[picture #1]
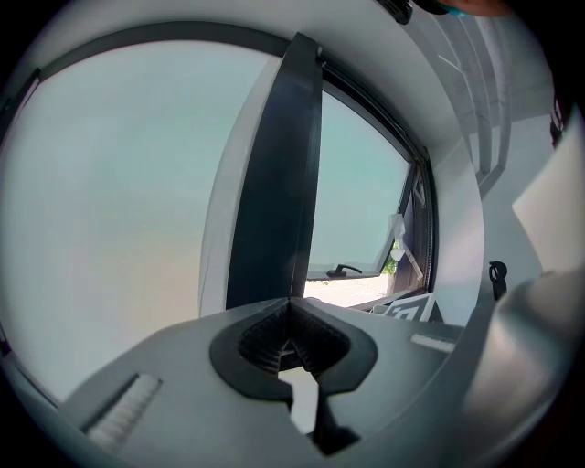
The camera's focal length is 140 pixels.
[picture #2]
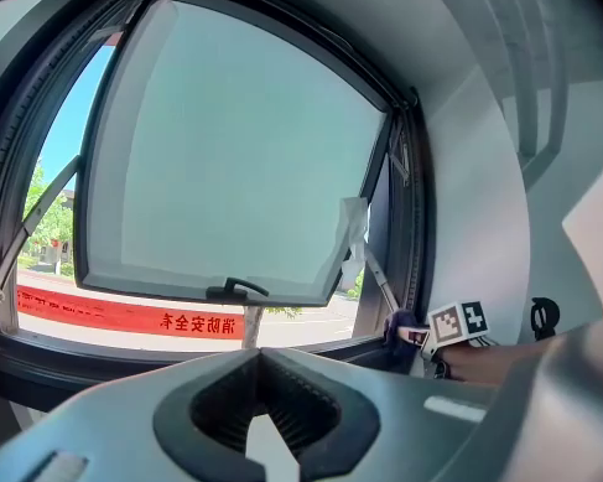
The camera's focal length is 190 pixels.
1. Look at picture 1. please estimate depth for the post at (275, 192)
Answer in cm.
approx. 15.1 cm
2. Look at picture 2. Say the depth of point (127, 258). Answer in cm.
approx. 33.1 cm
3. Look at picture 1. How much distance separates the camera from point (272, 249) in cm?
approx. 14.9 cm
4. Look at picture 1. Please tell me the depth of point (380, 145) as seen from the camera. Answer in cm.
approx. 56.3 cm
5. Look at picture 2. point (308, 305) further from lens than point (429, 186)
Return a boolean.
true
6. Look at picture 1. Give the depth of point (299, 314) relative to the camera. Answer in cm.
approx. 9.0 cm
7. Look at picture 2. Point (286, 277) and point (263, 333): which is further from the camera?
point (263, 333)
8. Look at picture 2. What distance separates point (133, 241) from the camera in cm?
approx. 33.2 cm
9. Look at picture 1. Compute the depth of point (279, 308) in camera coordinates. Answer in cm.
approx. 9.2 cm
